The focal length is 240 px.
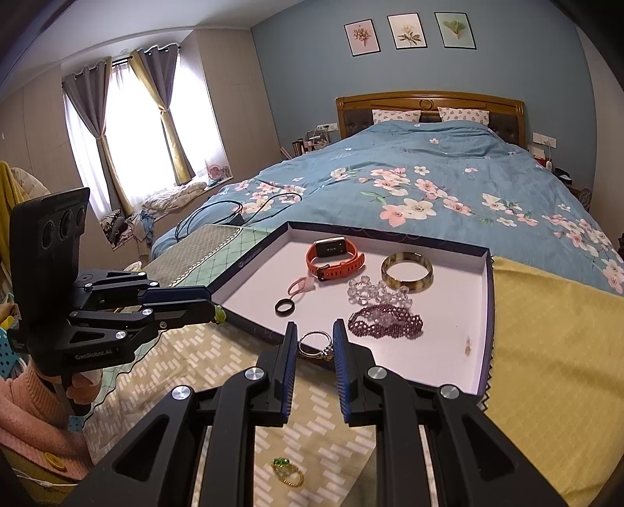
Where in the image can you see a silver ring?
(314, 344)

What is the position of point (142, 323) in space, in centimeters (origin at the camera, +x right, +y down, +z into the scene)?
(-10.7, 3.4, 12.0)

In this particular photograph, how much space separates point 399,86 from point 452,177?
159.3 cm

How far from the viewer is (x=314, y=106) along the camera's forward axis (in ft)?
7.117

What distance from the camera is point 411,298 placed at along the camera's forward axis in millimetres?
236

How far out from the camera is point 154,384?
19.8cm

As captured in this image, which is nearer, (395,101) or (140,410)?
(140,410)

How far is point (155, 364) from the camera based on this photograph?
8.71 inches

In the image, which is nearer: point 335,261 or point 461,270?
point 461,270

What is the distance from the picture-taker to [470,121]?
123.9cm

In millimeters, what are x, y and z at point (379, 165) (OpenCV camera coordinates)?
(242, -383, 801)

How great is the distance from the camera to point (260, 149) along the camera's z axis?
2518mm

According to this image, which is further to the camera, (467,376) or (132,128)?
(132,128)

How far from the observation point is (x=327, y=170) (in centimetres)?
99.3

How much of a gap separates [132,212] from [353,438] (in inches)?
98.08

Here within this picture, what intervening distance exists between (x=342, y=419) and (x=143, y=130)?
2.774 meters

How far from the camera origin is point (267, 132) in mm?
2525

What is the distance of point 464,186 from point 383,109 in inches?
61.30

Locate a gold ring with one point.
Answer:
[287, 472]
